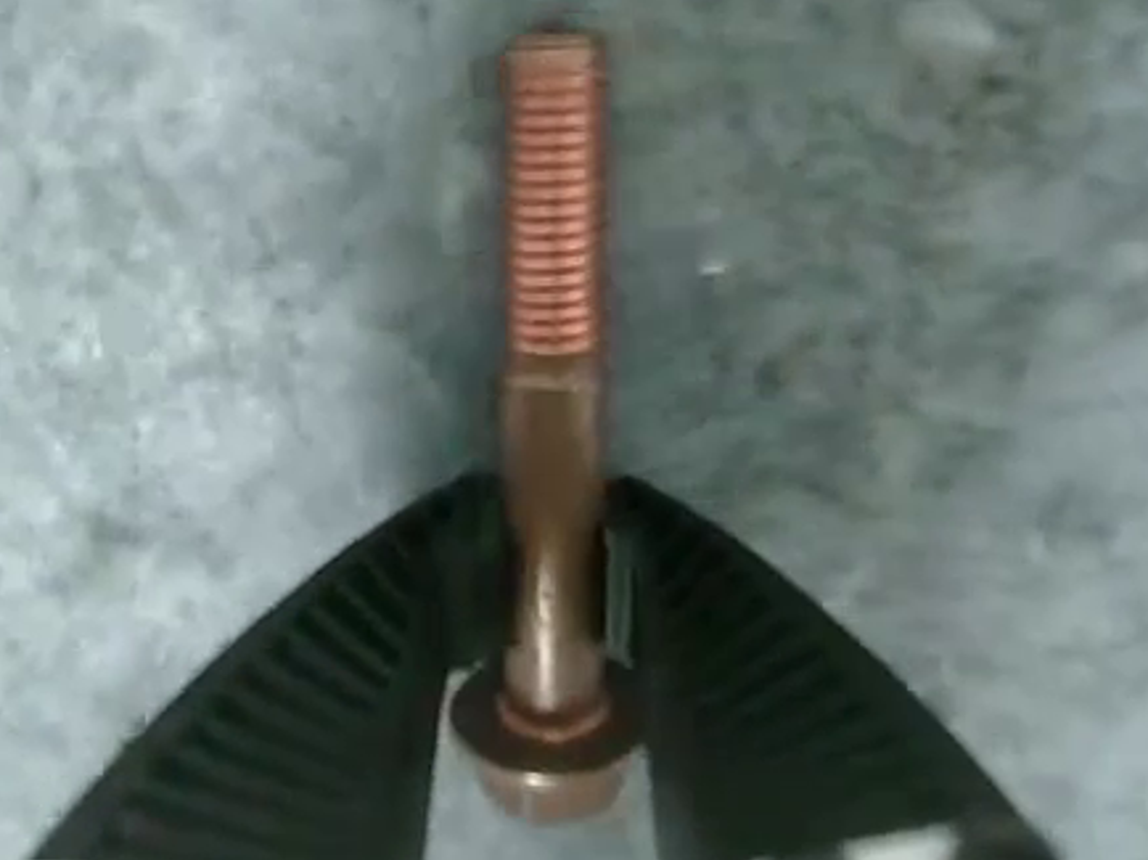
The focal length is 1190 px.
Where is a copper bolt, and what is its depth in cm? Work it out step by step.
Position in the image: (543, 726)
Endpoints: (511, 48), (548, 820)
Size in the image = sqrt((548 - 511)^2 + (820 - 48)^2) = 773 px
Physical size: about 6.9 cm
Distance = focal length * physical size / size in the image = 1190 * 6.9 / 773 = 10.6 cm
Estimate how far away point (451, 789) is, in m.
0.134
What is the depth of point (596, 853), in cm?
13.8
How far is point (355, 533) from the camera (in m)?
0.121
